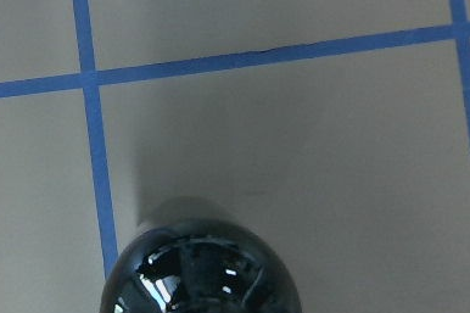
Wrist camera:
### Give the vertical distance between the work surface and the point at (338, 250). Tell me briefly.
Its height is 0.0 cm.

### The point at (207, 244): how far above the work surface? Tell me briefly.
Its height is 16.0 cm.

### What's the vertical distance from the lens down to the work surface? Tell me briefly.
The camera is at 36.1 cm.

